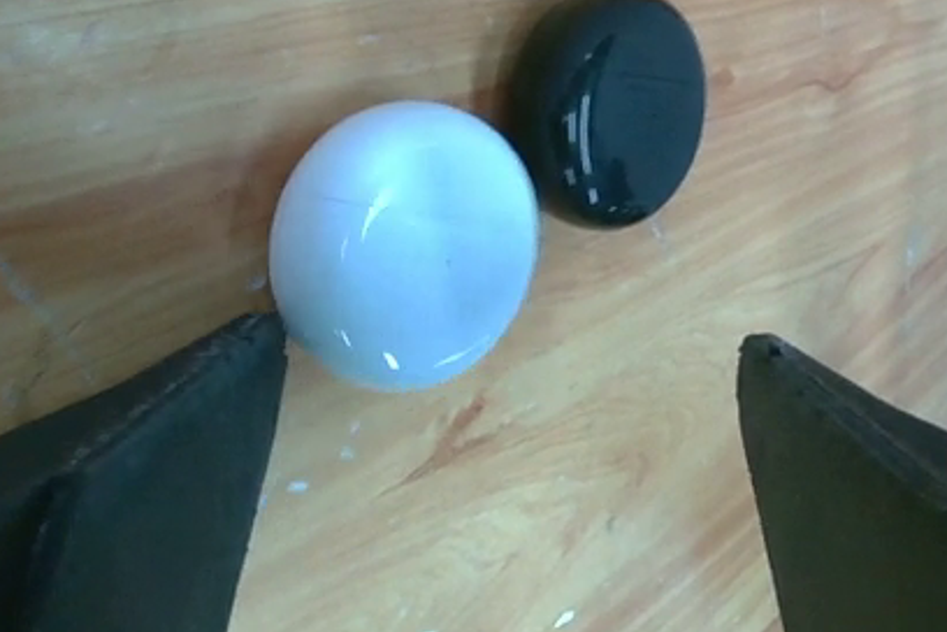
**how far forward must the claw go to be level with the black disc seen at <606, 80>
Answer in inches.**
1.9 inches

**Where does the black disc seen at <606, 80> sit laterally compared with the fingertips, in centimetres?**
1.9 centimetres to the right

